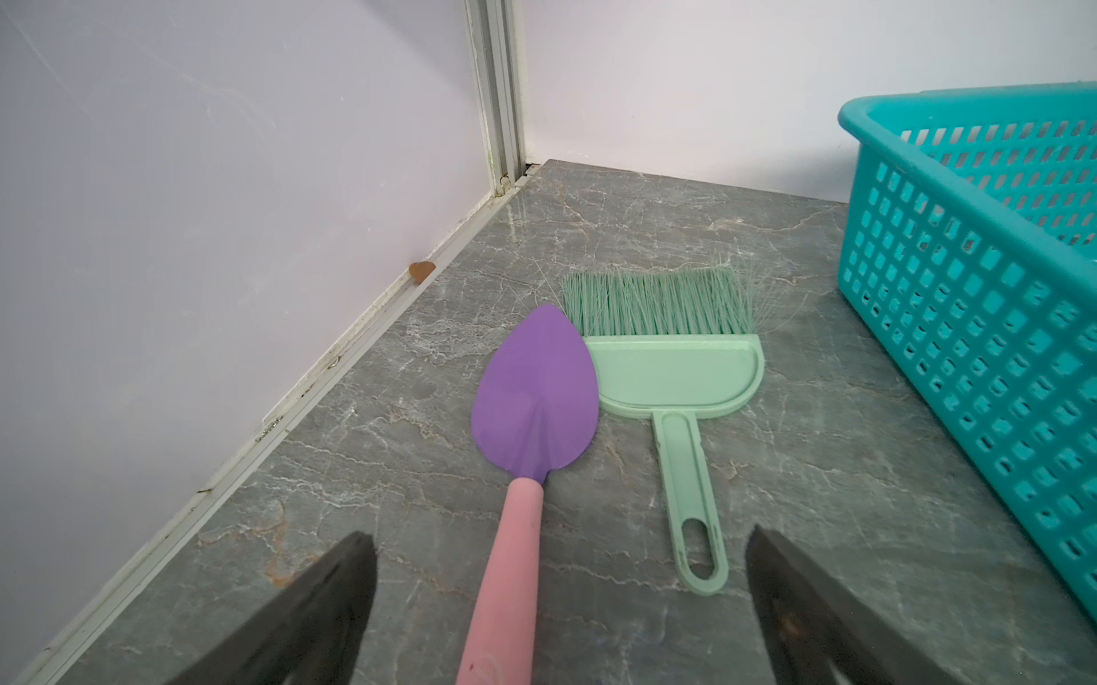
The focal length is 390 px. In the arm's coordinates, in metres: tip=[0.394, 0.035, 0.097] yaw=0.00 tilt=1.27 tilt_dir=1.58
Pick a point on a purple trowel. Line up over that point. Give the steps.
Purple trowel: at (535, 391)
Going straight down, the gripper lands at: (559, 634)
Offset right in the picture: about -0.012 m
Offset up in the picture: about 0.108 m
Picture right, in the arm's axes = (cos(yaw), sin(yaw)) = (cos(0.00), sin(0.00)) = (1.000, 0.000)
Picture up, in the arm's axes = (-sin(yaw), cos(yaw)) = (0.000, 1.000)
Move = offset right * picture right + offset up * picture up = -0.012 * (1.000, 0.000) + 0.108 * (0.000, 1.000) = (-0.012, 0.108) m
New position = tip + move = (0.394, 0.035) + (-0.012, 0.108) = (0.382, 0.143) m
Length of the move = sqrt((-0.012)^2 + 0.108^2) = 0.109 m
Already lined up (within 0.02 m)? 0.109 >= 0.02, so no
